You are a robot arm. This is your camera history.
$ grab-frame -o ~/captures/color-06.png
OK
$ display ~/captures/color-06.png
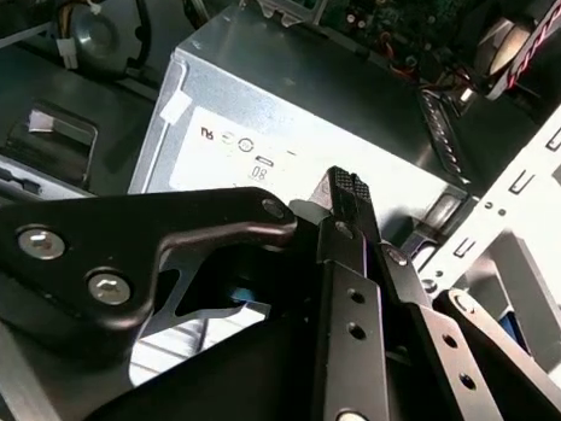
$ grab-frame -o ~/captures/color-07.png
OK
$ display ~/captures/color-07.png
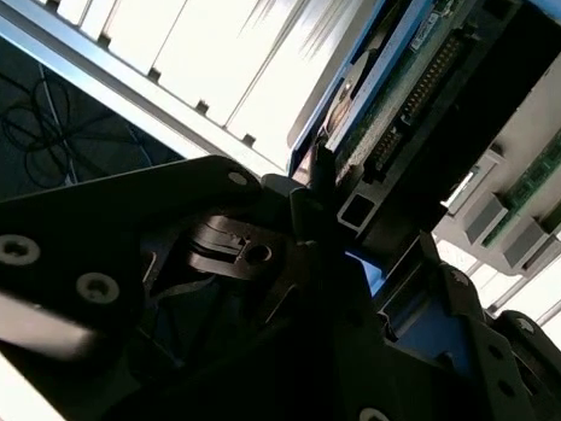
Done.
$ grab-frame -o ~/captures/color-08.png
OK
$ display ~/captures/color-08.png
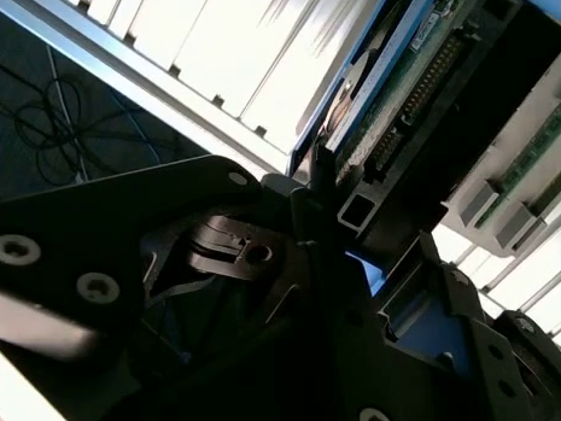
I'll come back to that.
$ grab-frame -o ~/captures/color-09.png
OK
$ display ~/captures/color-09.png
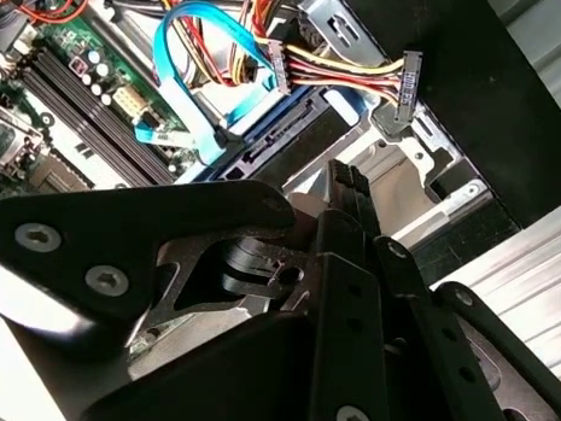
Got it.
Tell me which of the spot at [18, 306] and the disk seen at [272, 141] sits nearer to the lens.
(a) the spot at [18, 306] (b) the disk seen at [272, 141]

a

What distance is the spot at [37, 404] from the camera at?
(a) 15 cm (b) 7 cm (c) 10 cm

b

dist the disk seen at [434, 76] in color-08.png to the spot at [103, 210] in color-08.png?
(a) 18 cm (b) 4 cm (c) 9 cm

c

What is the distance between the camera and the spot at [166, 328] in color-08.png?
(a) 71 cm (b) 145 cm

b

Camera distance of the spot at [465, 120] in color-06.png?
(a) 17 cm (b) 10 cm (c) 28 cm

c

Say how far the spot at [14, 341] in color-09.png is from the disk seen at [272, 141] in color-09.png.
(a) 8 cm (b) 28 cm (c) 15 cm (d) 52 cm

c

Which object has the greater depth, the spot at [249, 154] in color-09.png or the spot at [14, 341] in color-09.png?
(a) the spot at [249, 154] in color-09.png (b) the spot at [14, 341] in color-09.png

a

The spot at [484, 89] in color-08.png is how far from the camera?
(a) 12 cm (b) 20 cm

a

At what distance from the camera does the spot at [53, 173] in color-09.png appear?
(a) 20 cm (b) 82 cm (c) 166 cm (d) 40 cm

d

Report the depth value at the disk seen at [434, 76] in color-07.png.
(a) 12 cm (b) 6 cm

a

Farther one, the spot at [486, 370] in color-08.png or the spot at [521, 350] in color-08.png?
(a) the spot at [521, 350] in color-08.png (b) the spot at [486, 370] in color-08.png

a

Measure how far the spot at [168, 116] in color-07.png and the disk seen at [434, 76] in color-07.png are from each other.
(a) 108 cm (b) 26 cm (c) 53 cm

b

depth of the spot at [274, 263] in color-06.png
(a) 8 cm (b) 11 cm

b

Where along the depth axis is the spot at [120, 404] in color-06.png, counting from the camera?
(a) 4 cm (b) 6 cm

b

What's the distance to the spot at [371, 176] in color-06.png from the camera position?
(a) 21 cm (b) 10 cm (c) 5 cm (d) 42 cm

a

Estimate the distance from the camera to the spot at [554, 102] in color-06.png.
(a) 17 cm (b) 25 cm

a

